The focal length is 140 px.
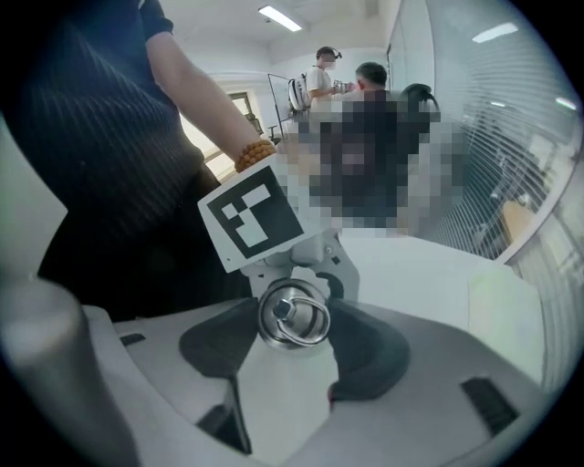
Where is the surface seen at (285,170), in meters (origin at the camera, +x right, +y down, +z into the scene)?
(-0.004, -0.037, 0.079)

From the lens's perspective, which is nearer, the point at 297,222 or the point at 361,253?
the point at 297,222

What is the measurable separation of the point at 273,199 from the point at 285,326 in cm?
9.4

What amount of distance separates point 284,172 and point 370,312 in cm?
10.4

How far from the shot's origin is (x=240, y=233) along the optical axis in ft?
0.30

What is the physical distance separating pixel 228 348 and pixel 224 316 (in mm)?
24

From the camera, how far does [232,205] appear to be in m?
0.09

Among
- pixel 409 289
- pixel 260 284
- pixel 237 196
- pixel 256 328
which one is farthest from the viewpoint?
pixel 409 289

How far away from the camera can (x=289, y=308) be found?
10.2cm

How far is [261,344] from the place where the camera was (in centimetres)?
17.9

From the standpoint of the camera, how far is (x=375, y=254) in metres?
0.25

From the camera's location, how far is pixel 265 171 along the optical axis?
79 mm

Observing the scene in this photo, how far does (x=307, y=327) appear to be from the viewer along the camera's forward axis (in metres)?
0.10

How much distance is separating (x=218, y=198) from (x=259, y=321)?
0.10m

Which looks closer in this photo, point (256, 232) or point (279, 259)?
point (256, 232)

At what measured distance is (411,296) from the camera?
7.07 inches

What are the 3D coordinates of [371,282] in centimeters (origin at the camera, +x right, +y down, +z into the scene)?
(14.5, 9.2, 21.9)

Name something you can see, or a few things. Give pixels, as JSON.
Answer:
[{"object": "round steel lid", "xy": [295, 316]}]
